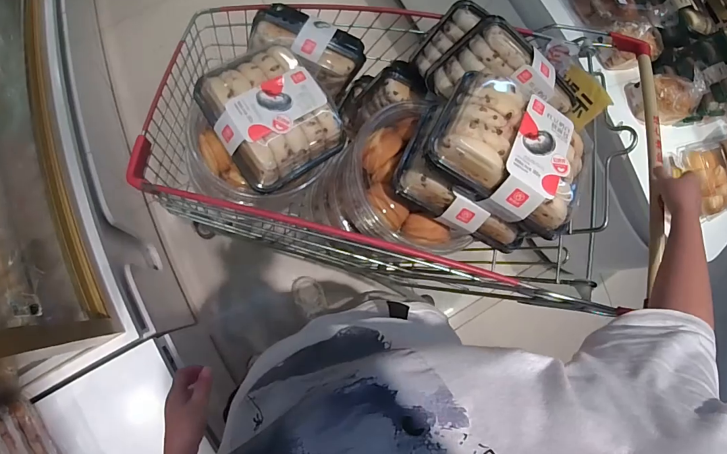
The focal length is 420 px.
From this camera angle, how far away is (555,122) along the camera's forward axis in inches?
18.41

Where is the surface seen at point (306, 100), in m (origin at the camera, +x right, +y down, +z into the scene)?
(-0.079, -0.174, 0.548)

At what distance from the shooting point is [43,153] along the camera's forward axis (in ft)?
1.78

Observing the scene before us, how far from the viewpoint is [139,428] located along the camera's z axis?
1.778ft

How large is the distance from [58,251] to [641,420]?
0.72m

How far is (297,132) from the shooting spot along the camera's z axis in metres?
0.54

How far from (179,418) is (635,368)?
45.9 cm

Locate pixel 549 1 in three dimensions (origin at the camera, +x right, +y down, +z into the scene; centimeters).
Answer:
(49.7, -64.5, 94.5)

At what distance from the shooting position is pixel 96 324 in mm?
531

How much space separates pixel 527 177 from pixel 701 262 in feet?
0.80

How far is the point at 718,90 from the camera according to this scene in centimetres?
79.0

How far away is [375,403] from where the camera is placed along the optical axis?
245 mm

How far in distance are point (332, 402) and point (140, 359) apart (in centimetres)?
46.9

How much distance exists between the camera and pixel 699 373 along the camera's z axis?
0.770ft

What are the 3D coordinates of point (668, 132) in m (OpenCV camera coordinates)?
(0.892, -0.313, 0.968)

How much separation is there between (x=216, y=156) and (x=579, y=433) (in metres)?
0.58

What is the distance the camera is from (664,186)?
467mm

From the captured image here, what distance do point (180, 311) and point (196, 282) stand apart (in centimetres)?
13.4
